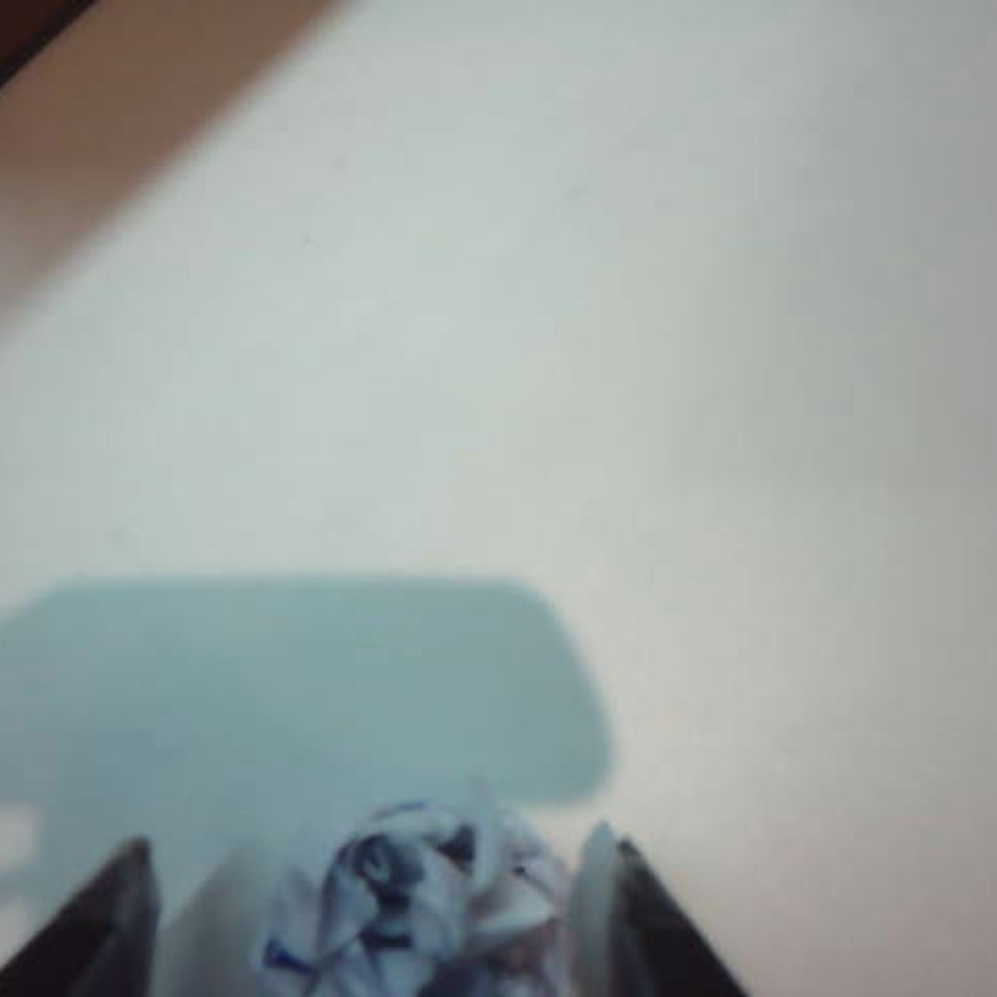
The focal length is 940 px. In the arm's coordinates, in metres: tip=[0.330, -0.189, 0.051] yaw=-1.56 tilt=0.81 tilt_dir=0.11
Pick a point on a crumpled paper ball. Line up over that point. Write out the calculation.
Crumpled paper ball: at (408, 906)
Where the gripper would land: (380, 878)
Offset right in the image ≈ 0.004 m
Offset up in the image ≈ -0.002 m
Image right, in the arm's axes = (cos(yaw), sin(yaw)) = (cos(-1.56), sin(-1.56)) = (0.011, -1.000)
Image up, in the arm's axes = (-sin(yaw), cos(yaw)) = (1.000, 0.011)
Move = offset right · image right + offset up · image up = 0.004 · (0.011, -1.000) + (-0.002) · (1.000, 0.011) = (-0.002, -0.004) m
Target = tip + move = (0.330, -0.189) + (-0.002, -0.004) = (0.328, -0.193) m
Length of the move = √((-0.002)² + (-0.004)²) = 0.004 m
Lined up already (within 0.02 m)? 0.004 < 0.02, so yes
